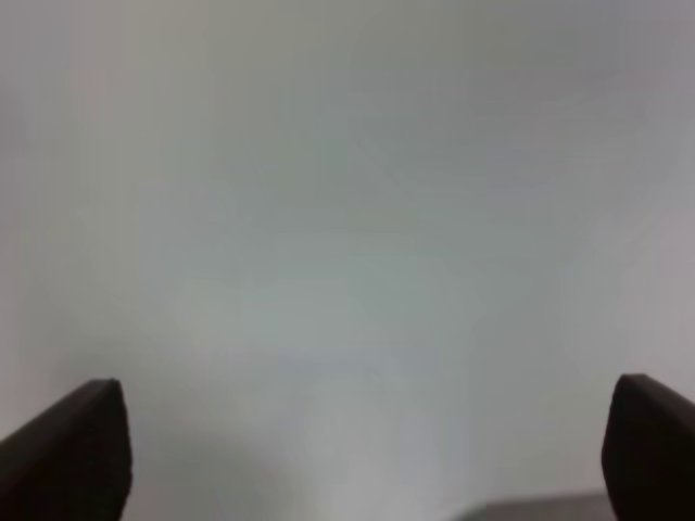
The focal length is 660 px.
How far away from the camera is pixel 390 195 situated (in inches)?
9.25

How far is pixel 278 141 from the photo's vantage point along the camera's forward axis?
0.227 m

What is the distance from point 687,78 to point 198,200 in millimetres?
184

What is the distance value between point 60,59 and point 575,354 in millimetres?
227

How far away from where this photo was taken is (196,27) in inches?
8.68

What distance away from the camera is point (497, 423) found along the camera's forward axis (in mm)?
289

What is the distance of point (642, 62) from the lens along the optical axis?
0.792 ft

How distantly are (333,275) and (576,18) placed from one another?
0.414ft

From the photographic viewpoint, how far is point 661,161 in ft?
0.823

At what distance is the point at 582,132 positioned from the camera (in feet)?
0.796

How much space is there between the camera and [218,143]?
22.5cm

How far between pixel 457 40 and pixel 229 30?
7.8 cm

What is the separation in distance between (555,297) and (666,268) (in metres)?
0.044

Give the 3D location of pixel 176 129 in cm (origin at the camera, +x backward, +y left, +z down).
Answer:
(-22.3, 5.7, -4.3)

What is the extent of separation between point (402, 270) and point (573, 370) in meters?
0.095

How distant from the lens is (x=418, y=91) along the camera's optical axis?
0.232m

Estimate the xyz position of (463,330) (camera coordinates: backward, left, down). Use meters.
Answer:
(-0.270, -0.048, 0.030)

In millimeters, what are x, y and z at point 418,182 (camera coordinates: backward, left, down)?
(-235, -26, -26)
